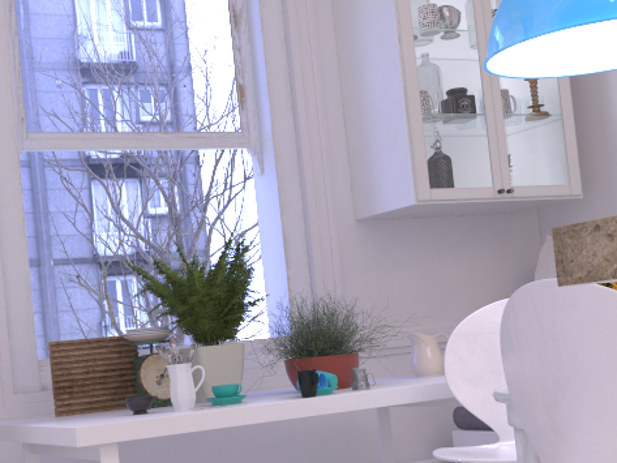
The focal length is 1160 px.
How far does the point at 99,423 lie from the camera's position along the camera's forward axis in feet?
9.60

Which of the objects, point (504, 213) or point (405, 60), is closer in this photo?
point (405, 60)

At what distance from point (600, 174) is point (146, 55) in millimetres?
1877

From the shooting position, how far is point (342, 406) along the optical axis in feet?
10.7

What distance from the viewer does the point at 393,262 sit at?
4.67m

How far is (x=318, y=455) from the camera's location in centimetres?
436

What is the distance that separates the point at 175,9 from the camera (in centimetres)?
447

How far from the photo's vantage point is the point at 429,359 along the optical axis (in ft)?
12.8

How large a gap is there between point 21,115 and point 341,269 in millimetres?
1346

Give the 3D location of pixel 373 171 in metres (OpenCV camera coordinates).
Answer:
(0.25, -0.23, 4.48)

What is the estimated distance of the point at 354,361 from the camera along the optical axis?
3.62 metres

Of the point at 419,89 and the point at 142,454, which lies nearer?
the point at 142,454

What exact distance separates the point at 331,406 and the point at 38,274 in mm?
4478

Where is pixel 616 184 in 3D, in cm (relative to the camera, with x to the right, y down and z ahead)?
(121, -18, 473)

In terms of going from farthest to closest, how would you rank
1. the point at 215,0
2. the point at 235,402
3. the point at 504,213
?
the point at 504,213 → the point at 215,0 → the point at 235,402

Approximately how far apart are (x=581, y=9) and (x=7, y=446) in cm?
227

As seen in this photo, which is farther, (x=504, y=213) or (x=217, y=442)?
(x=504, y=213)

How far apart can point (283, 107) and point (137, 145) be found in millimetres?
610

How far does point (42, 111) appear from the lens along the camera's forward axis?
4.13m

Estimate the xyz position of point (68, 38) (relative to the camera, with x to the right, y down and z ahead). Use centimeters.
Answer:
(-88, -71, 422)

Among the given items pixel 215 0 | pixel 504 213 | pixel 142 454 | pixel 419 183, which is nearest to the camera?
pixel 142 454

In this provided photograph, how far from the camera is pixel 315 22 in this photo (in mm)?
4601

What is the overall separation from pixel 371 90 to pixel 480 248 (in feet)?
2.90
